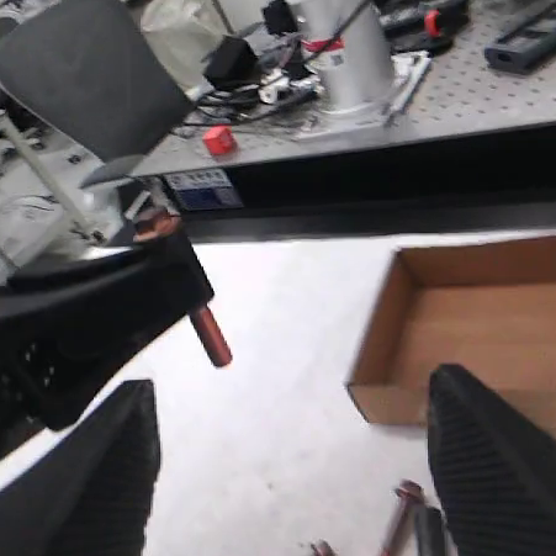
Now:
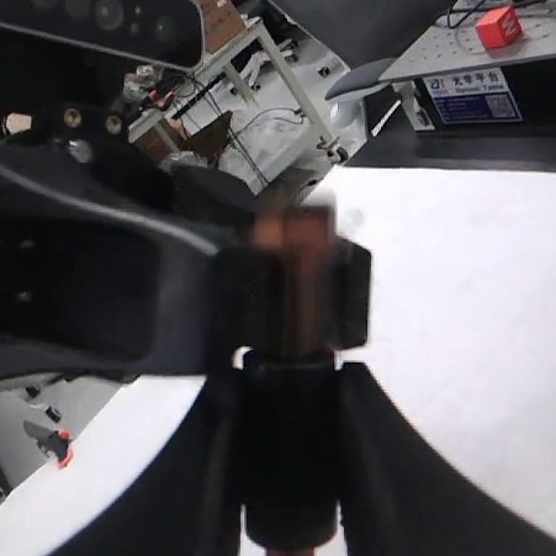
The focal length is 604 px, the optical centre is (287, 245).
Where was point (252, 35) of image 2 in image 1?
out of view
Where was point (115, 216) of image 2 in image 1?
moved
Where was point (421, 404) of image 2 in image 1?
[180, 424]
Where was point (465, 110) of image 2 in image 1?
[201, 199]
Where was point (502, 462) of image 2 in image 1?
[238, 448]
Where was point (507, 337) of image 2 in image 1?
[238, 363]
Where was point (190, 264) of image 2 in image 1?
moved
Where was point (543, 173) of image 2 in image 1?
[258, 245]
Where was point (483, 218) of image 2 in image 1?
[219, 282]
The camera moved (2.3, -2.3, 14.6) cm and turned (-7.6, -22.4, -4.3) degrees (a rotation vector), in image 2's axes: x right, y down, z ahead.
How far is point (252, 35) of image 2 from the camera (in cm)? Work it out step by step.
In image 1: out of view, so can't triangulate
Depth by eye ~ 204.1 cm
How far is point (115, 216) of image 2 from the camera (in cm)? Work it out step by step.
In image 1: it moved, so can't triangulate
Depth by eye ~ 11.6 cm
